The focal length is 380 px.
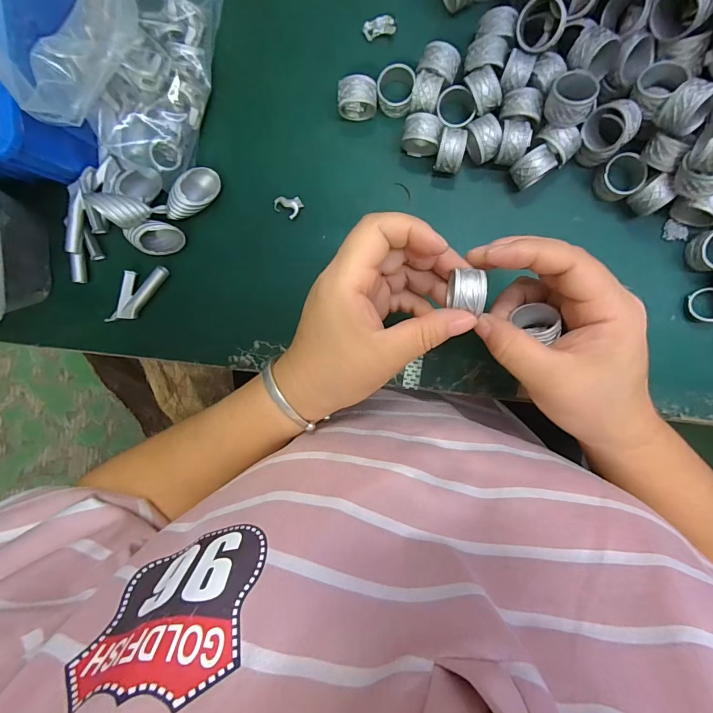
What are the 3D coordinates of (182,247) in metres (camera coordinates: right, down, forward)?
(-0.138, -0.086, 0.300)

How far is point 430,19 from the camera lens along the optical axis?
0.892 feet

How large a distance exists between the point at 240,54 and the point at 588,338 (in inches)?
12.32

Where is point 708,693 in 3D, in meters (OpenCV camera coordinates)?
(0.114, 0.109, 0.124)

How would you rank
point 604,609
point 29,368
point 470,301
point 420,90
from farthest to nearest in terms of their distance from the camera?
point 29,368 > point 420,90 > point 470,301 > point 604,609

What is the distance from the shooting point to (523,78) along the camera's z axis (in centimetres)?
24.8

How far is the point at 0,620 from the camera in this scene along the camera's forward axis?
13.6cm

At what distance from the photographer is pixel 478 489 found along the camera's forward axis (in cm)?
20.6

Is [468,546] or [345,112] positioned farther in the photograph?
[345,112]

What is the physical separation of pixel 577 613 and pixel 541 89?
29.5cm

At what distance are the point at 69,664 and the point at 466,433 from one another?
20.6 cm

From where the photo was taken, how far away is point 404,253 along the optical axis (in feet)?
0.70

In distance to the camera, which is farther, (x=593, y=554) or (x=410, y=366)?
(x=410, y=366)

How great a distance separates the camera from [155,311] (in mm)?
315

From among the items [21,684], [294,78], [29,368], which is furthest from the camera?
[29,368]

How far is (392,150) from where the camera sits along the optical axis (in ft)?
0.93

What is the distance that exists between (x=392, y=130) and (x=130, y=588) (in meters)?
0.31

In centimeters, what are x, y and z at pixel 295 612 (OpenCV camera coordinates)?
(-2.2, 9.3, 13.8)

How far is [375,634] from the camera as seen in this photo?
5.47 inches

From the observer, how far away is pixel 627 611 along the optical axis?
0.497 ft

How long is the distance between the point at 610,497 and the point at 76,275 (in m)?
0.40

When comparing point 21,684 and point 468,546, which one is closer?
point 21,684

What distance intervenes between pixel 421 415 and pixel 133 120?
0.935 feet
